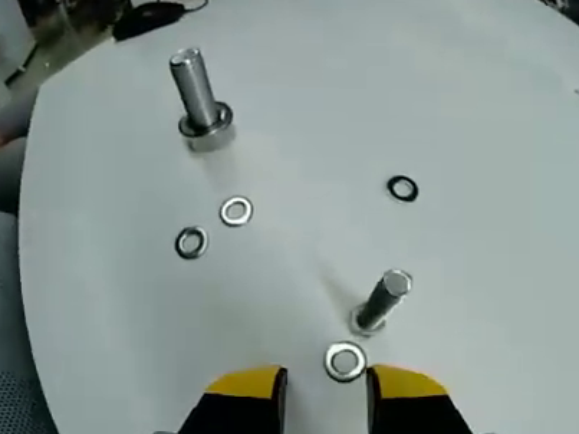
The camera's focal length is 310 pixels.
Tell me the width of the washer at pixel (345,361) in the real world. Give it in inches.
Probably around 0.8 inches.
